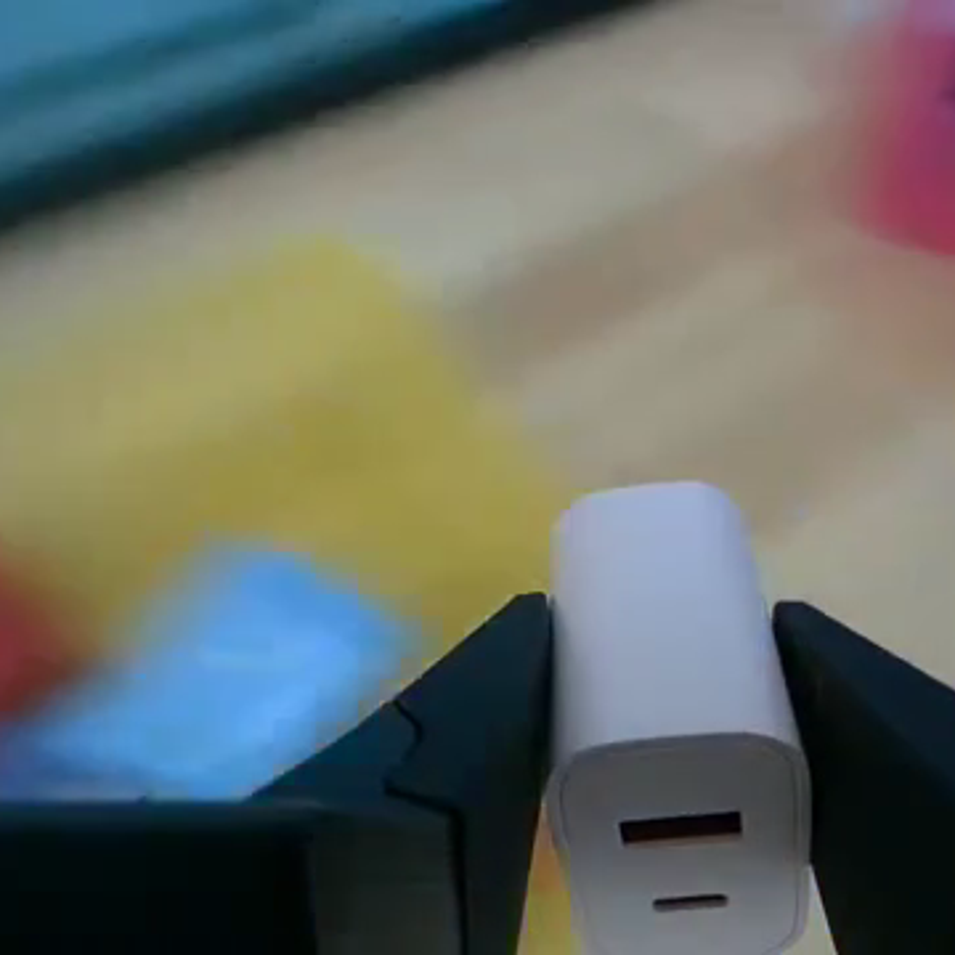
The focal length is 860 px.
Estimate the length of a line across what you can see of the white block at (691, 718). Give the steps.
Physical size ≈ 2.3 cm
Endpoints: (553, 718), (794, 718)
Apparent size = 794 − 553 = 241 px
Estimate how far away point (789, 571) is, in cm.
27.8
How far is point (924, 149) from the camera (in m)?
0.32
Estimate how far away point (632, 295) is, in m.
0.33
